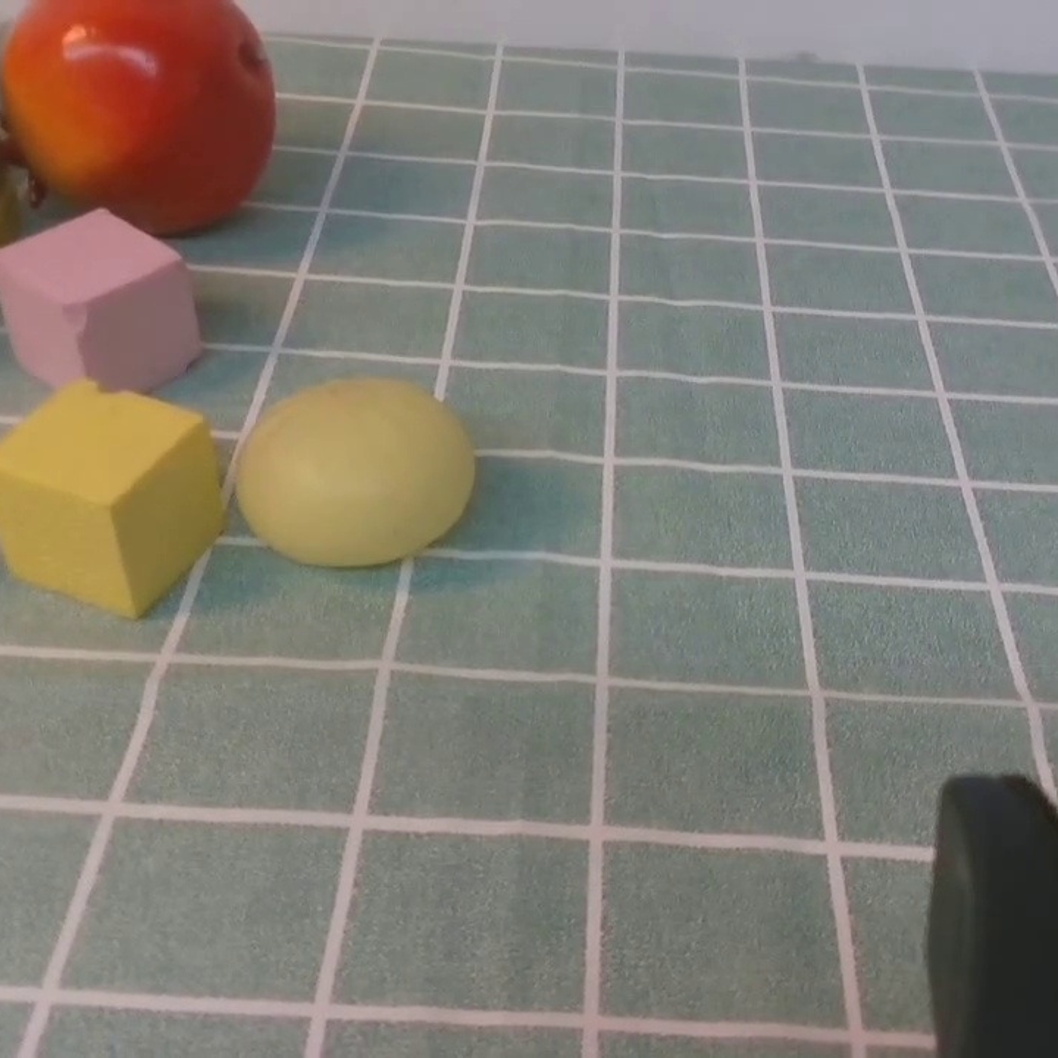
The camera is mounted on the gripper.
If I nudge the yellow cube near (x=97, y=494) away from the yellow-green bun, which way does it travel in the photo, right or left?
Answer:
Left
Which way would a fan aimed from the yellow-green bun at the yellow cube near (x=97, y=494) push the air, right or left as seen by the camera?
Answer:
Left
